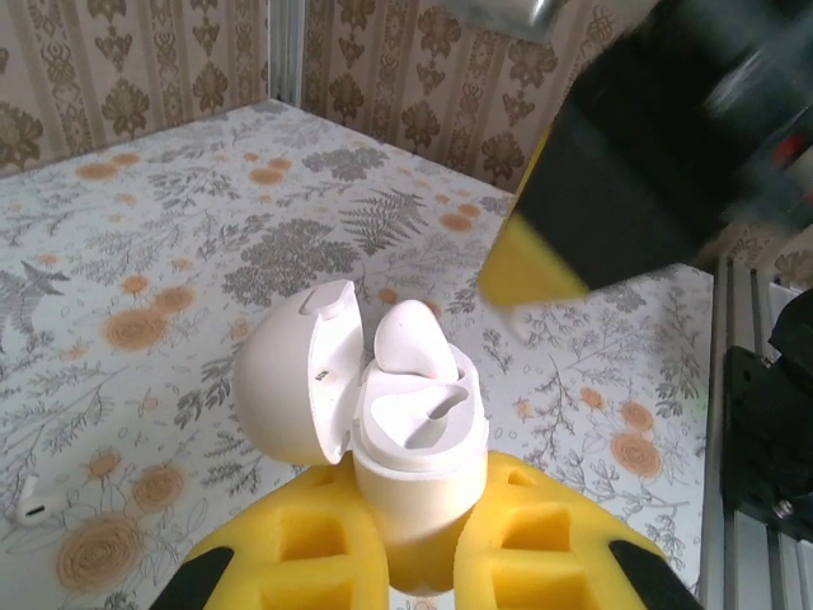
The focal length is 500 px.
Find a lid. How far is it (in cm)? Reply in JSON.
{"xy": [297, 367], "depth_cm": 6.4}
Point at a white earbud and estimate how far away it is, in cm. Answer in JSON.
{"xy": [34, 508], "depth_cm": 26.0}
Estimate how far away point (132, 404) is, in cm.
33.3
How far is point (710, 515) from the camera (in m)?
0.351
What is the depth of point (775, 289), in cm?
61.8
